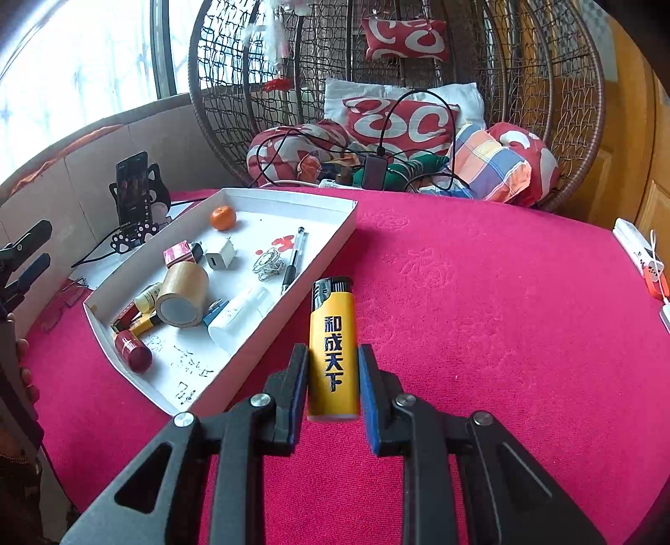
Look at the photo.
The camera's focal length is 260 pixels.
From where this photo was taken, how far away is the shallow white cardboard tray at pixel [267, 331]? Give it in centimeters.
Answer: 19.7 centimeters
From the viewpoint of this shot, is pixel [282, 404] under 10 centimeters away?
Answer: Yes
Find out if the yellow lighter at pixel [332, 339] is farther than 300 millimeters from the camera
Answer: No
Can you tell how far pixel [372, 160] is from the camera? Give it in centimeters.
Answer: 41.9 centimeters
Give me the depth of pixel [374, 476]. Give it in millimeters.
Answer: 129 millimeters
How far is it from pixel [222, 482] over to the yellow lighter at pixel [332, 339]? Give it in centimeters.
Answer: 7.9 centimeters
